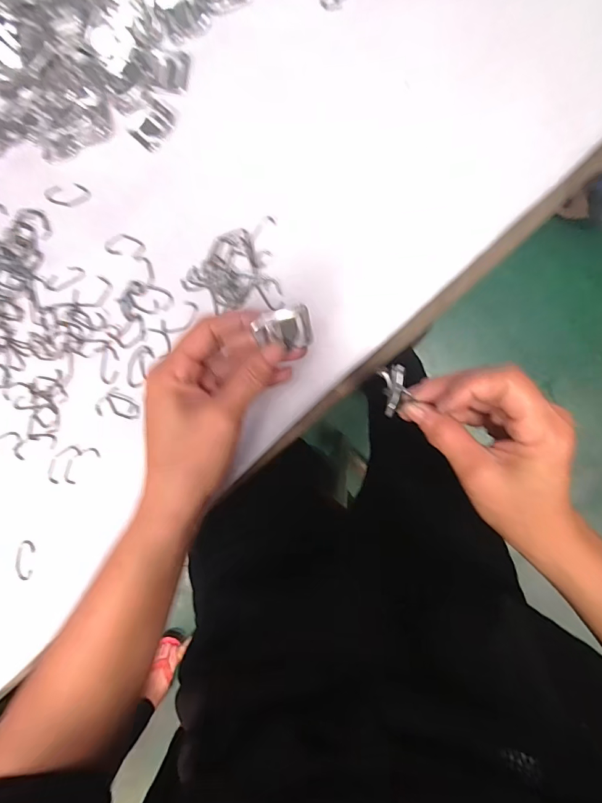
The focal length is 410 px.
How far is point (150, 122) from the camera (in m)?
0.327
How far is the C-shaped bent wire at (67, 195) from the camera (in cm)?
34.5
